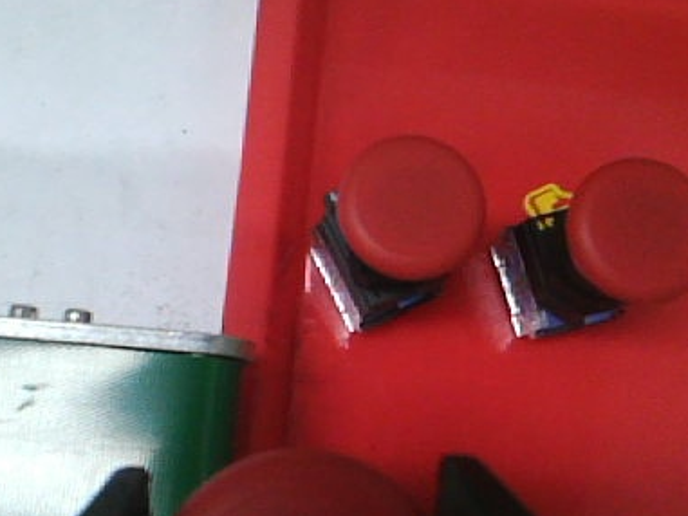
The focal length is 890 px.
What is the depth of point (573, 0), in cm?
32.6
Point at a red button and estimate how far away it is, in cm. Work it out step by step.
Pixel: (410, 206)
Opposite edges: (338, 209), (483, 209)
Size in pixels = 483 - 338 = 145 px
True size: about 3.6 cm
Depth = focal length * true size / size in pixels = 890 * 3.6 / 145 = 22.1 cm
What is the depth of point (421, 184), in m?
0.225
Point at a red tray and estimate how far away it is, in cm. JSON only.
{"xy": [687, 437], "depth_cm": 28.9}
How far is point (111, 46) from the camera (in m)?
0.313
